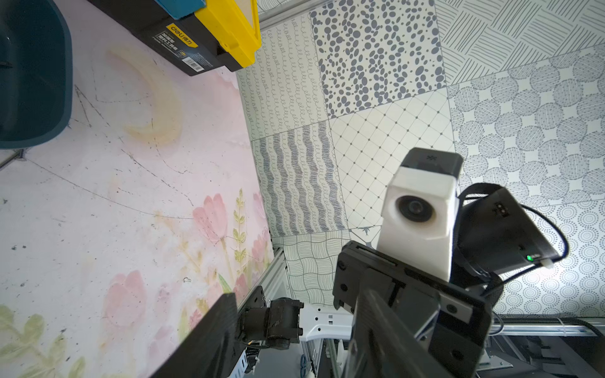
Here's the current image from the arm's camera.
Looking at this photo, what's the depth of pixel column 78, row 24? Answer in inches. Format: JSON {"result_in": 11.2}
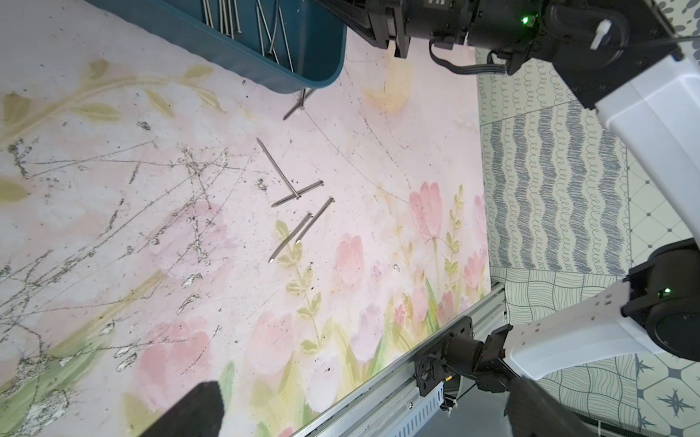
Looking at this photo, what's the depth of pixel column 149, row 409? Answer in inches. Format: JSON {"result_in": 10.2}
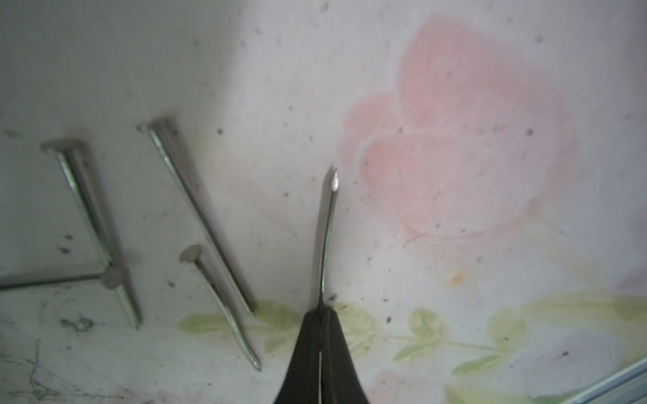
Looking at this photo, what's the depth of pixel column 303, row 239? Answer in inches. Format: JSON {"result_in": 3.1}
